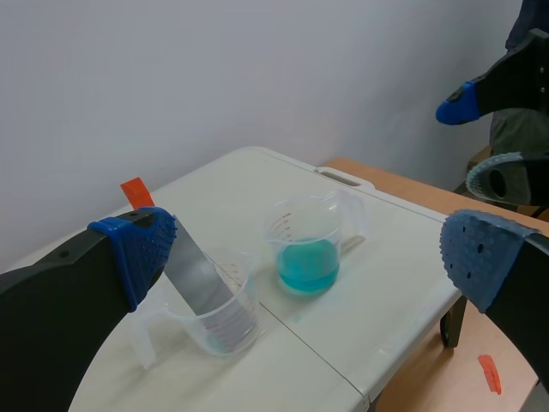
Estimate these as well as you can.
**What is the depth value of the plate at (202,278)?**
Approx. 14.2 in.

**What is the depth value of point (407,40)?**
Approx. 45.7 in.

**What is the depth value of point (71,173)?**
Approx. 25.9 in.

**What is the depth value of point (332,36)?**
Approx. 36.8 in.

